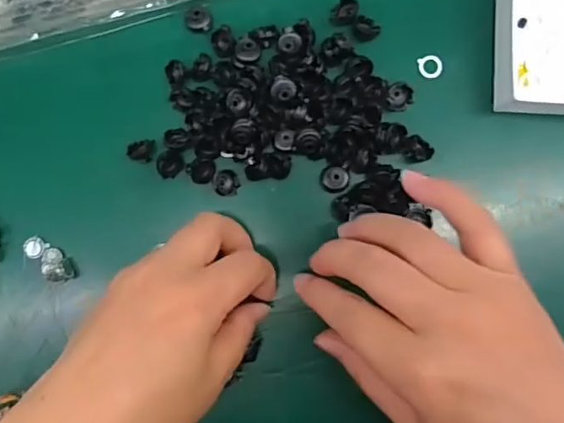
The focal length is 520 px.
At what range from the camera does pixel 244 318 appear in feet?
0.86

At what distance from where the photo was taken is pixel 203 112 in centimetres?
28.9

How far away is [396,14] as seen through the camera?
1.002 ft

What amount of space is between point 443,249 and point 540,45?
0.16 m

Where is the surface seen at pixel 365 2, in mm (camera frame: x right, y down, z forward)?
(48, -124, 306)

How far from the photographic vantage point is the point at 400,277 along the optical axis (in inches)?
8.62

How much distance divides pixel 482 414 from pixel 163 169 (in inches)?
7.63

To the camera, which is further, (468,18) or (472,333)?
(468,18)

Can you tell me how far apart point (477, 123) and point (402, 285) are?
13.2 cm

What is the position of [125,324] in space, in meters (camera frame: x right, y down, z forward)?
(-0.068, 0.048, 0.217)

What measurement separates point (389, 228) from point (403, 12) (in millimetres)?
147

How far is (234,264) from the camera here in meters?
0.24

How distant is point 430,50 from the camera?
0.999 feet

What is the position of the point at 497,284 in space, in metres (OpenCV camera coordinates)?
(0.085, 0.028, 0.219)

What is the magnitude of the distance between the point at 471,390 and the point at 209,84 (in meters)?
0.20

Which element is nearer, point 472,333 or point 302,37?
point 472,333

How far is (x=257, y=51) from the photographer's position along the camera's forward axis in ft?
0.96

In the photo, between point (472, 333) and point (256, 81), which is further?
point (256, 81)

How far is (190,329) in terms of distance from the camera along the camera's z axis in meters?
0.22

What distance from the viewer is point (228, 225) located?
0.26 metres

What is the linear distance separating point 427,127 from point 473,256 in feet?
0.33
